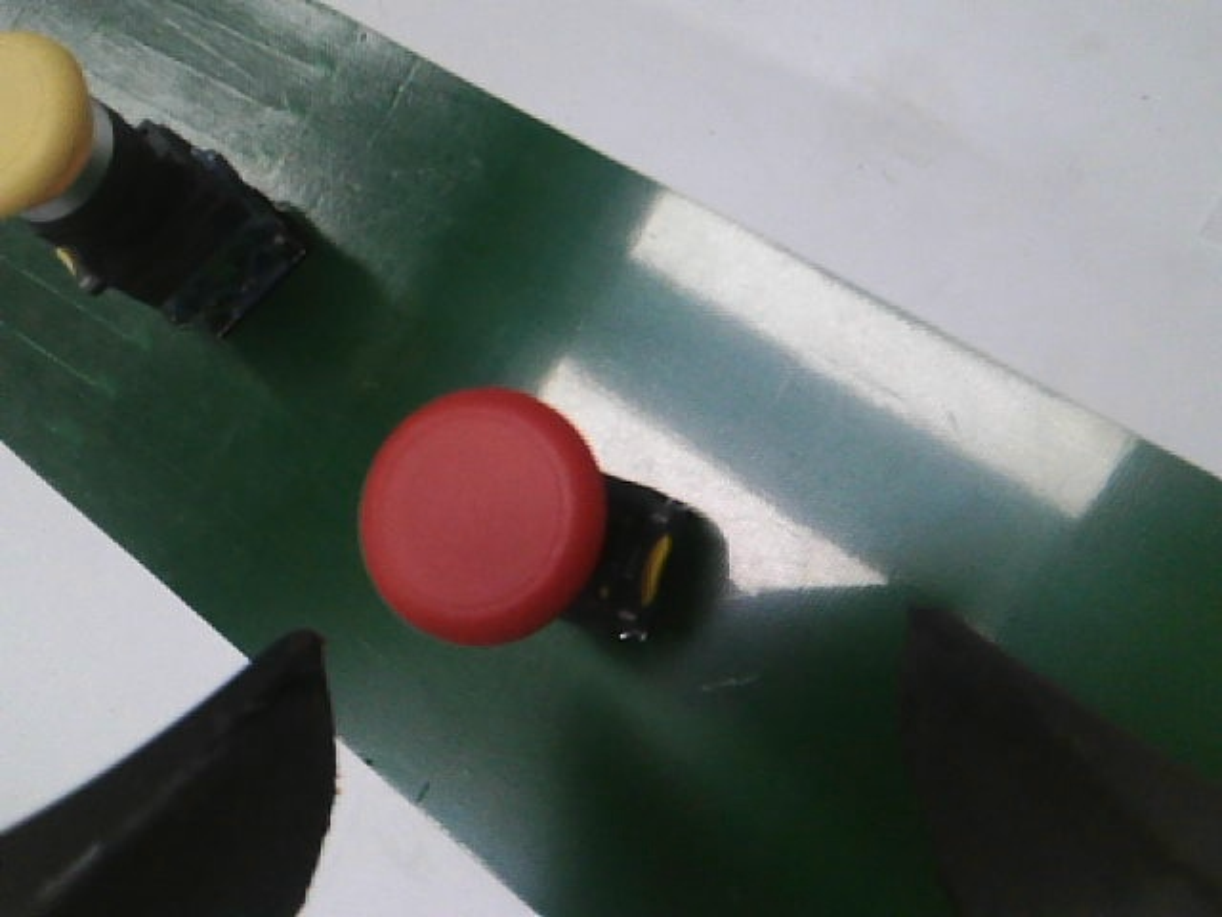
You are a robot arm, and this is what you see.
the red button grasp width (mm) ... 35
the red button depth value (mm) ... 130
